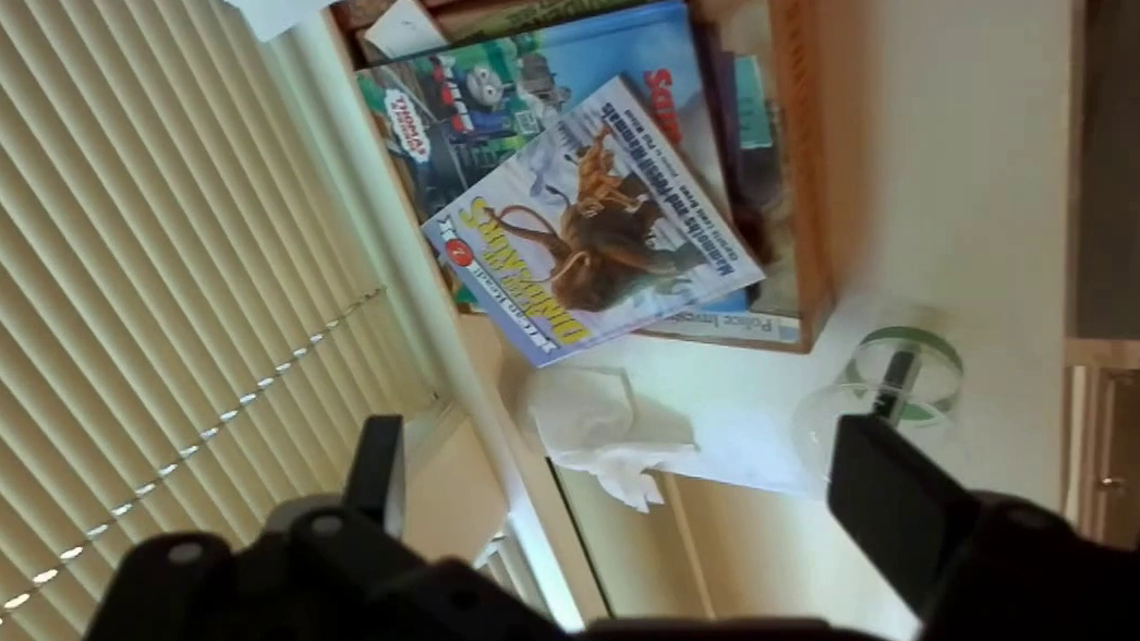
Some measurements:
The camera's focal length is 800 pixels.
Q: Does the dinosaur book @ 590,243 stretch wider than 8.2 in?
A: no
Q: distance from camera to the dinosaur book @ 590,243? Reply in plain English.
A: The camera is separated from the dinosaur book @ 590,243 by 21.0 in.
